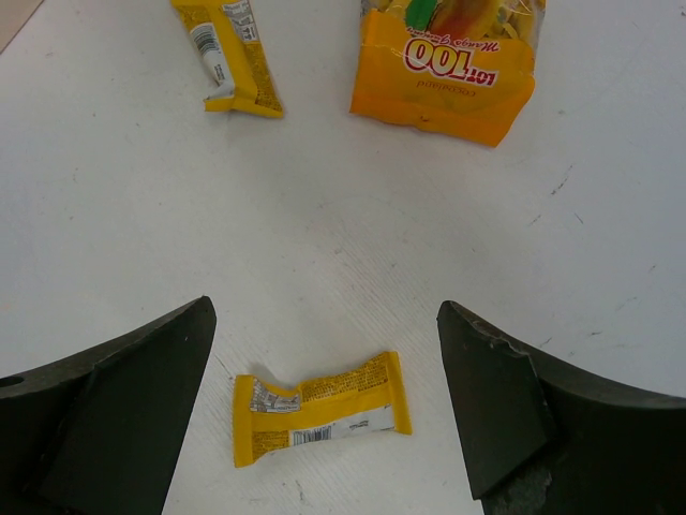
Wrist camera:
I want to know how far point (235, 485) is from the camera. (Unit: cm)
32.3cm

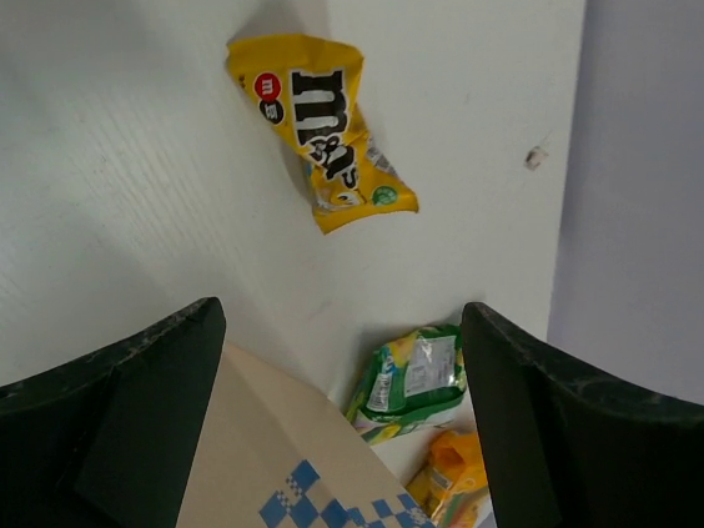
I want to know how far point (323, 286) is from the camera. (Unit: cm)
33.9cm

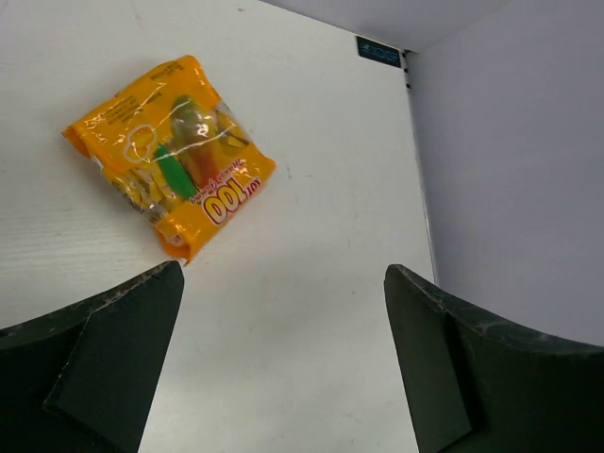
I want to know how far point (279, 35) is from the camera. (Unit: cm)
49.2cm

